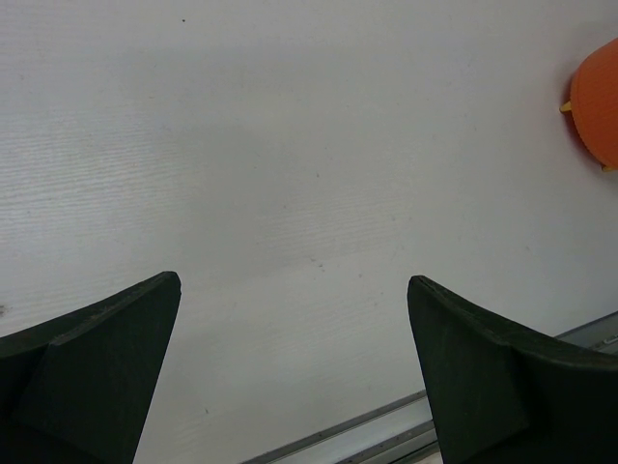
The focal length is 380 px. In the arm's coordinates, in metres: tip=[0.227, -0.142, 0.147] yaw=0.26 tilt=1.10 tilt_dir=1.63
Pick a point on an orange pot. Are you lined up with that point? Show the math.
Orange pot: pixel (593, 105)
Spot straight below the gripper: (229, 292)
Gap right in the picture ≈ 0.352 m
Gap up in the picture ≈ 0.194 m
Picture right, in the arm's axes = (cos(yaw), sin(yaw)) = (cos(0.26), sin(0.26)) = (0.966, 0.257)
Picture up, in the arm's axes = (-sin(yaw), cos(yaw)) = (-0.257, 0.966)
Move = gap right × picture right + gap up × picture up = 0.352 × (0.966, 0.257) + 0.194 × (-0.257, 0.966) = (0.290, 0.278) m
Target = tip + move = (0.227, -0.142) + (0.290, 0.278) = (0.517, 0.136) m
Distance to move = √(0.290² + 0.278²) = 0.402 m
Lined up (within 0.02 m)? 0.402 ≥ 0.02, so no
